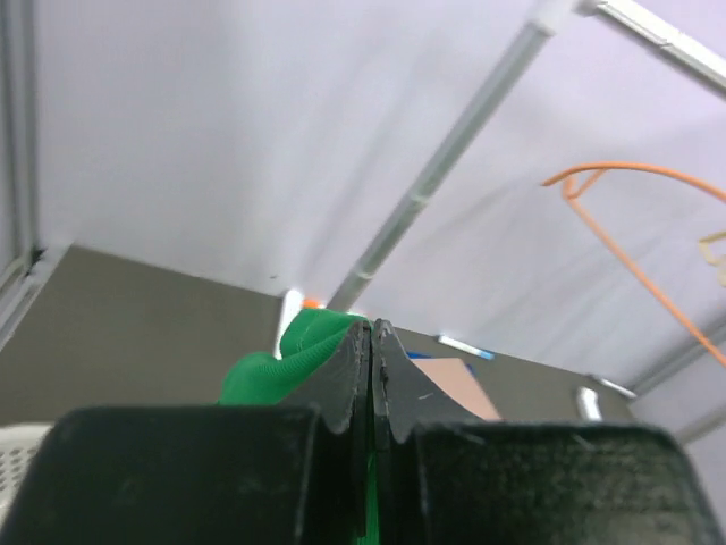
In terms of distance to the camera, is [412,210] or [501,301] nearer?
[412,210]

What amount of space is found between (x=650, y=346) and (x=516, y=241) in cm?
47.7

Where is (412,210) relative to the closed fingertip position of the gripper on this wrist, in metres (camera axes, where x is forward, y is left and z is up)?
(0.256, -0.039, 0.076)

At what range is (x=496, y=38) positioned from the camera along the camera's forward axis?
497 millimetres

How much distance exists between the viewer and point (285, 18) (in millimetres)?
467

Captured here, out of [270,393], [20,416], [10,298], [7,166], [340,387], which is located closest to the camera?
[340,387]

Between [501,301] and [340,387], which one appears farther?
[501,301]

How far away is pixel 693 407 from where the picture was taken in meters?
0.90

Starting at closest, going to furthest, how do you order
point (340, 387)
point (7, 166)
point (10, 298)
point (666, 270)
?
point (340, 387)
point (7, 166)
point (10, 298)
point (666, 270)

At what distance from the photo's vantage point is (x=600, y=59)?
0.52 m

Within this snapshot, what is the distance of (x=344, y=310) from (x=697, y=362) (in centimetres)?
83.8

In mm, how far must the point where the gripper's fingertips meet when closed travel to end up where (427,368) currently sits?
626

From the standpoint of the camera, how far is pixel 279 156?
57.4 cm

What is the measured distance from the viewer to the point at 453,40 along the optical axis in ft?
1.62

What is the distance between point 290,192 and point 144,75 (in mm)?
217

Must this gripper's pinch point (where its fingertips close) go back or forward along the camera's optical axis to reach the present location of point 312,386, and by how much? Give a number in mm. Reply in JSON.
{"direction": "back", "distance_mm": 59}

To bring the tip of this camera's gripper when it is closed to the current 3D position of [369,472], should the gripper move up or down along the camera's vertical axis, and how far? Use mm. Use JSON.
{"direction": "down", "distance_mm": 23}

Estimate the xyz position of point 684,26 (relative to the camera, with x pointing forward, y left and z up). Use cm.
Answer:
(49.2, -35.4, 27.6)

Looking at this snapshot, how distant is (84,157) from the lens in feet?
1.81

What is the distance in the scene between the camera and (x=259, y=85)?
0.51m

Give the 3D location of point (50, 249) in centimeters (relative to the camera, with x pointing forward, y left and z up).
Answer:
(62.9, 45.7, 3.4)

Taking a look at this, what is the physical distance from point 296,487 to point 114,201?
66.7 centimetres

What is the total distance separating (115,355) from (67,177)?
23.9 cm

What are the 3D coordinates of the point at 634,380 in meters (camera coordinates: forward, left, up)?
(1.006, -0.609, -0.247)

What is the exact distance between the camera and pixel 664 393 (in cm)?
95.4

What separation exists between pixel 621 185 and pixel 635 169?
0.105ft

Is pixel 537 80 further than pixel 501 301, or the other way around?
pixel 501 301
